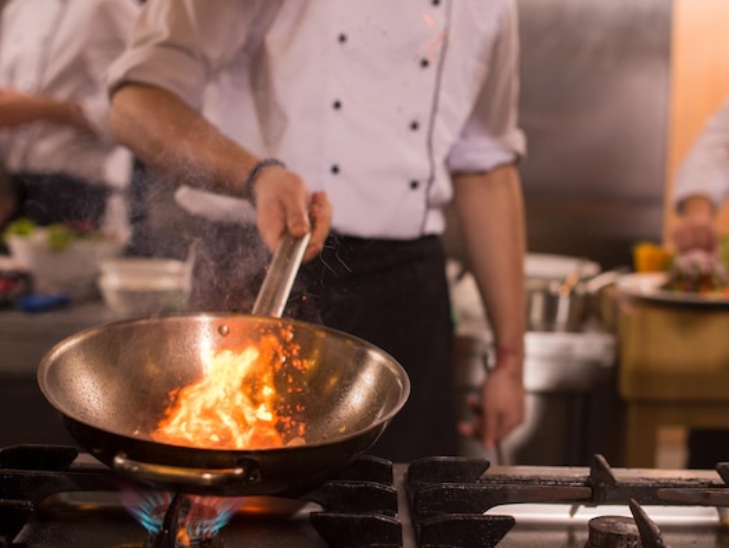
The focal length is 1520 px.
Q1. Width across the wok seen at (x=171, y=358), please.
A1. 40 cm.

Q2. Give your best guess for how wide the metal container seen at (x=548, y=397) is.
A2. 27 cm.

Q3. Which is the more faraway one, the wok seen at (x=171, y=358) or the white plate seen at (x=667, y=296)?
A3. The white plate.

